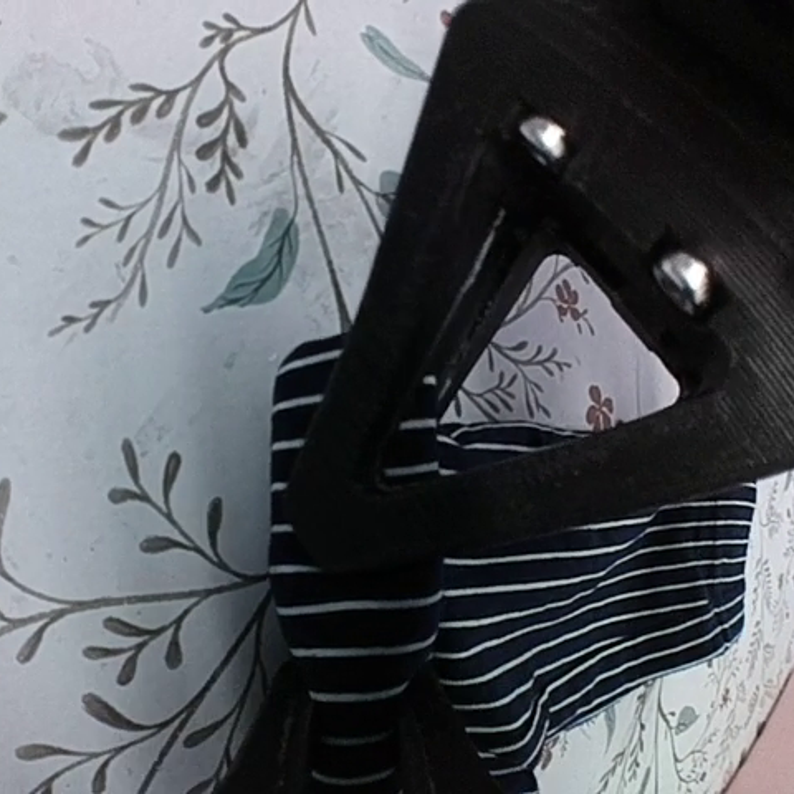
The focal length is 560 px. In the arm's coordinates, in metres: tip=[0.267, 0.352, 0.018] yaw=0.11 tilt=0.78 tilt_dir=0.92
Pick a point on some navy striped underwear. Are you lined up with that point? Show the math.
Navy striped underwear: pixel (535, 632)
Where the gripper would land if it went straight down: (355, 680)
Gap right in the picture ≈ 0.051 m
Gap up in the picture ≈ -0.003 m
Picture right, in the arm's axes = (cos(yaw), sin(yaw)) = (cos(0.11), sin(0.11)) = (0.994, 0.110)
Picture up, in the arm's axes = (-sin(yaw), cos(yaw)) = (-0.110, 0.994)
Move = gap right × picture right + gap up × picture up = 0.051 × (0.994, 0.110) + (-0.003) × (-0.110, 0.994) = (0.051, 0.003) m
New position = tip + move = (0.267, 0.352) + (0.051, 0.003) = (0.318, 0.355) m
Length of the move = √(0.051² + 0.003²) = 0.051 m
Lined up (within 0.02 m)? 0.051 ≥ 0.02, so no
